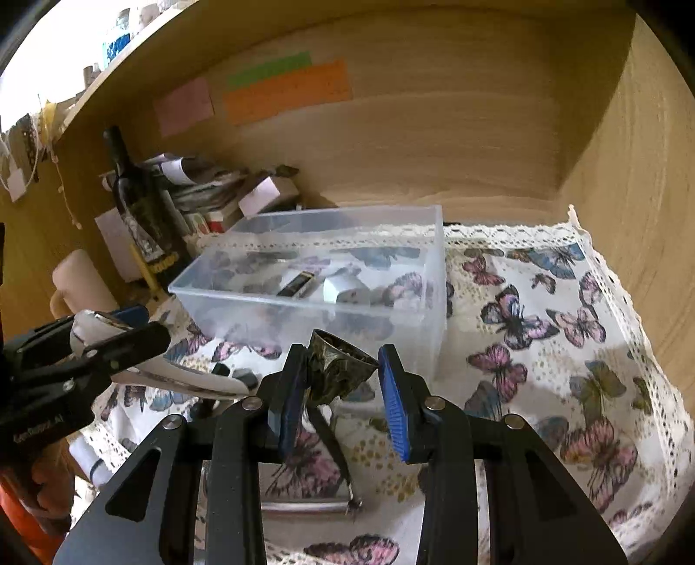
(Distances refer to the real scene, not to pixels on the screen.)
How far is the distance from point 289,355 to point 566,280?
0.315m

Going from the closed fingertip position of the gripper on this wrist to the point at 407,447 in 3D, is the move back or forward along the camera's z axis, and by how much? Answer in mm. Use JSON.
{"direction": "back", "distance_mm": 64}

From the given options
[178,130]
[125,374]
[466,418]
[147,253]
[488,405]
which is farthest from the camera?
[178,130]

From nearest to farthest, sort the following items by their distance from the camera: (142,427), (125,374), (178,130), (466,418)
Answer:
(466,418) < (125,374) < (142,427) < (178,130)

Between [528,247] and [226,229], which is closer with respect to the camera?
[528,247]

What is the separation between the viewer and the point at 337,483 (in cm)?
14.3

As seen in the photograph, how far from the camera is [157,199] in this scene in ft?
1.018

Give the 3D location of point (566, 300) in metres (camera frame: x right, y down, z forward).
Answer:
(0.244, 0.013, 0.215)

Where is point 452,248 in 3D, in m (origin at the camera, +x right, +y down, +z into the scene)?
(0.143, -0.051, 0.322)

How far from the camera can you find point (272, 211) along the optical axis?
0.390 meters

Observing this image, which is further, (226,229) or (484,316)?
(226,229)

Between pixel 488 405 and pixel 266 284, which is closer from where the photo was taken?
pixel 488 405

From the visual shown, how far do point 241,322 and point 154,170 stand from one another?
0.959ft

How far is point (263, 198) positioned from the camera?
0.365 metres

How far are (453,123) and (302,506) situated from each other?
1.446 ft

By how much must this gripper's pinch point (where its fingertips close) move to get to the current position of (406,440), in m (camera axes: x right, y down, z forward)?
(0.018, 0.007, -0.062)

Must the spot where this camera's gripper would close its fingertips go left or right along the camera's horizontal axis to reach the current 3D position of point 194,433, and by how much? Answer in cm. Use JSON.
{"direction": "left", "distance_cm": 4.6}

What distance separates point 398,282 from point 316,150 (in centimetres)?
24.4

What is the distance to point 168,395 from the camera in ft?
0.712

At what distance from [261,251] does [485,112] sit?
0.381 metres

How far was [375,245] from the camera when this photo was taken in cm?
35.5

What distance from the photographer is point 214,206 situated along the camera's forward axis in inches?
13.68

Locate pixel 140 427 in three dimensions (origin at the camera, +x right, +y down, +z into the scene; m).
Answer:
(-0.203, 0.140, 0.186)

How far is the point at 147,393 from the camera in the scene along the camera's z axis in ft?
0.722

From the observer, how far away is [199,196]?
33.4 centimetres

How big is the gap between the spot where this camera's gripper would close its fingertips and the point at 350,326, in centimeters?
5.4

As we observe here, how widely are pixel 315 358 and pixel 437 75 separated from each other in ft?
1.227
